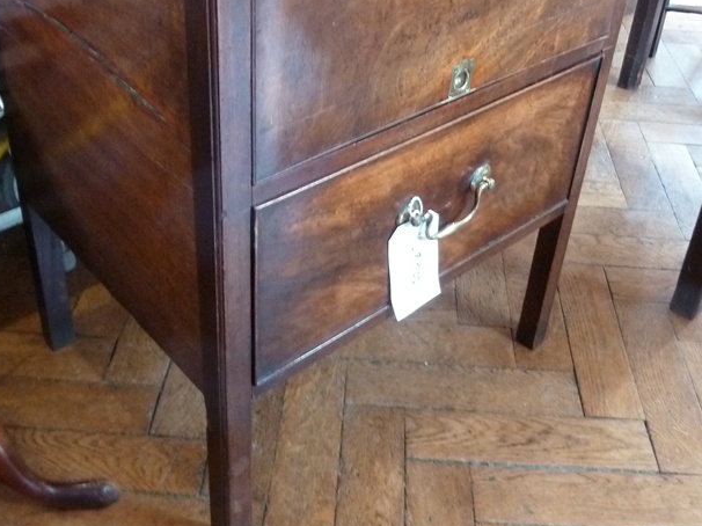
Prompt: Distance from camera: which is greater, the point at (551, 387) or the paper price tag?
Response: The point at (551, 387)

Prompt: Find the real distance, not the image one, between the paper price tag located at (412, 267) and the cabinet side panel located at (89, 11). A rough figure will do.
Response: About 49 centimetres

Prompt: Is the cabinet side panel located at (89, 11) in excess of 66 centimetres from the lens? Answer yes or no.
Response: Yes

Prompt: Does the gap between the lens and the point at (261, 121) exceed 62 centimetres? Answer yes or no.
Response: Yes

